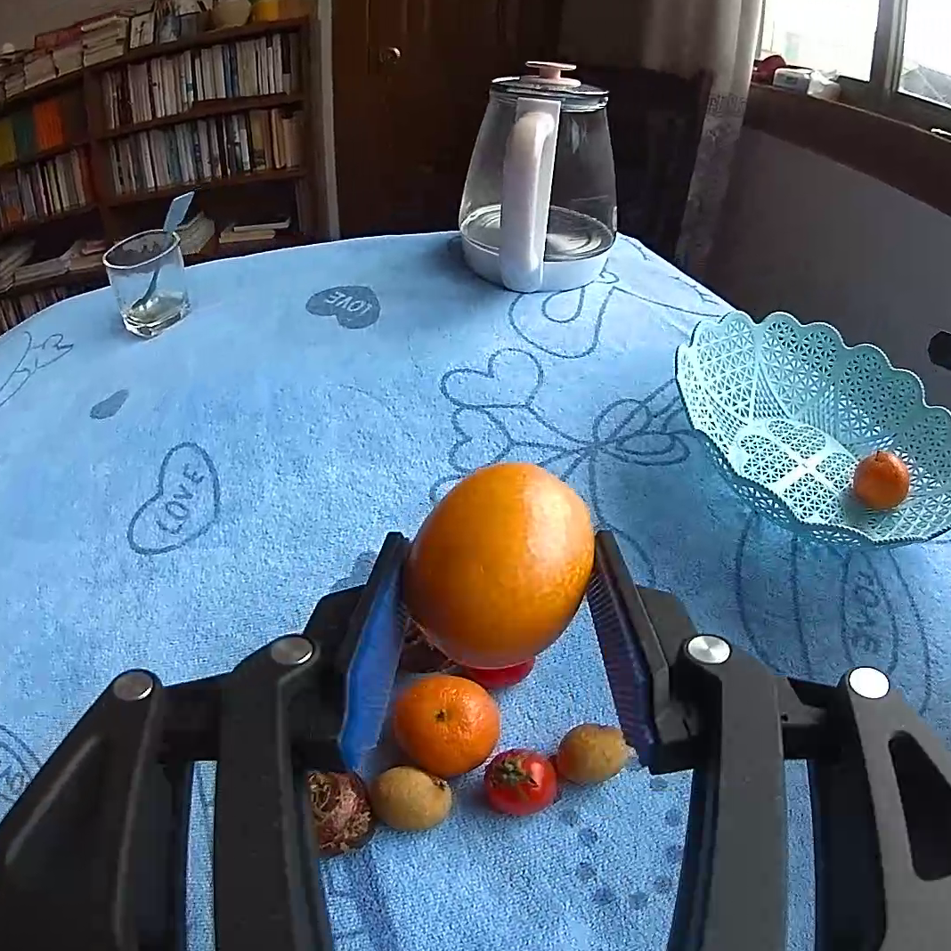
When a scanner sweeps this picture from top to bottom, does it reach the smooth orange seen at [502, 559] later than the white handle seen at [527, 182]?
yes
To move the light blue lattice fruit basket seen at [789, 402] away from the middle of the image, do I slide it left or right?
right
